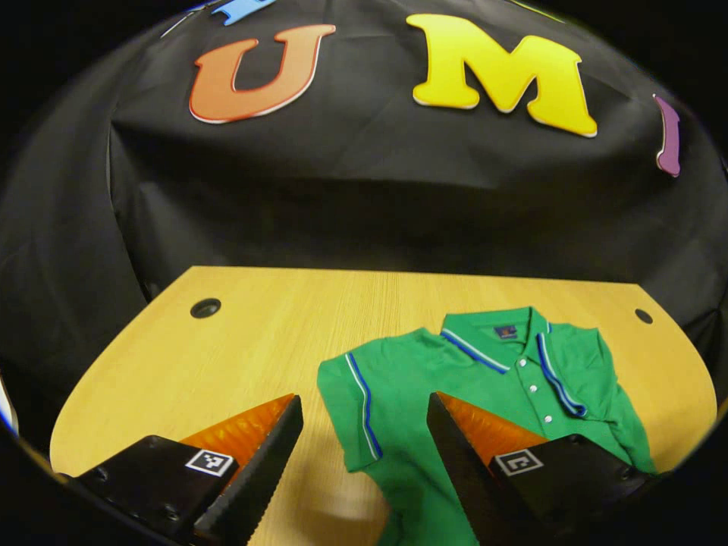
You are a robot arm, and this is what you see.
Q: How much distance separates the camera from pixel (501, 337)?
a: 0.516 m b: 1.023 m c: 0.260 m d: 0.131 m
A: c
Q: What's the distance between pixel (391, 293) and pixel (242, 132)?
a: 0.374 m b: 0.130 m c: 0.221 m d: 0.077 m
A: a
Q: the depth at pixel (389, 274)?
a: 0.116 m b: 0.218 m c: 0.408 m
A: c
Q: I'd like to know the distance between pixel (404, 179) and pixel (389, 274).
a: 0.092 m b: 0.178 m
A: b
Q: Give me the depth of pixel (404, 179).
a: 0.177 m b: 0.327 m
A: b
Q: Measure how far pixel (541, 234) and pixel (433, 421) are from each other.
a: 0.193 m b: 0.418 m
A: b
